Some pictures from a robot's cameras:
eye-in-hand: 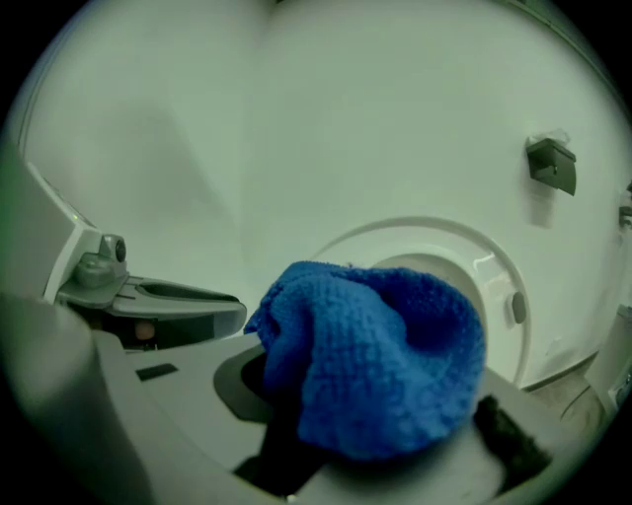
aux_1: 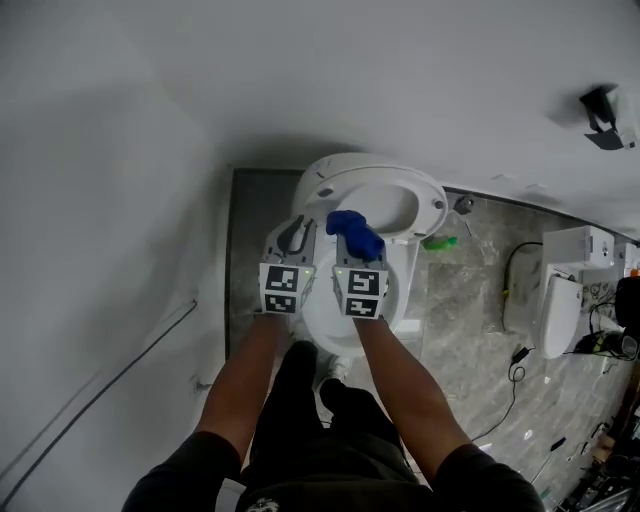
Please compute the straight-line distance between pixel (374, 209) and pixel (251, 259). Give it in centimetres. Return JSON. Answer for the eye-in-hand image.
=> {"result_cm": 49.0}
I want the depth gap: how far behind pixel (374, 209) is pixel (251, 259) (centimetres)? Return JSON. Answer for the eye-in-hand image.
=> {"result_cm": 19.2}
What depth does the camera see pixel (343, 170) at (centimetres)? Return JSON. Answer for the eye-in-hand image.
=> {"result_cm": 39.1}
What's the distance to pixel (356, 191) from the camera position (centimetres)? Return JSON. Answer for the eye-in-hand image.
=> {"result_cm": 39.0}
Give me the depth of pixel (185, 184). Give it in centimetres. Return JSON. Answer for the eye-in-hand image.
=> {"result_cm": 32.8}
